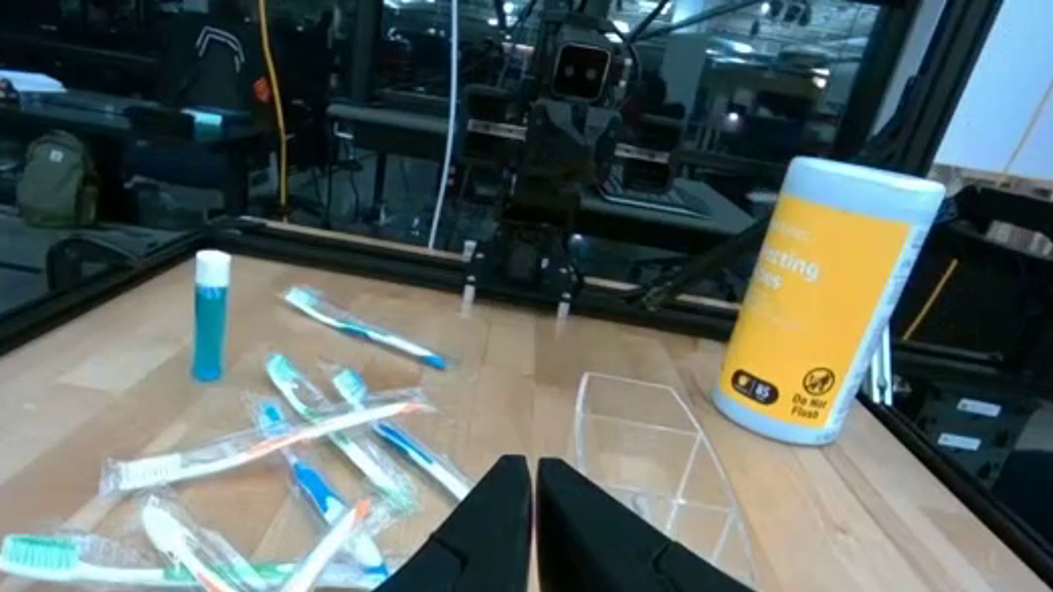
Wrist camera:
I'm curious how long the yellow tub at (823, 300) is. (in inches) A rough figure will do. 8
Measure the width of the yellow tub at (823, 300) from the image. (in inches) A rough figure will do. 4
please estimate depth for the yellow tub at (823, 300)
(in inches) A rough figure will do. 19
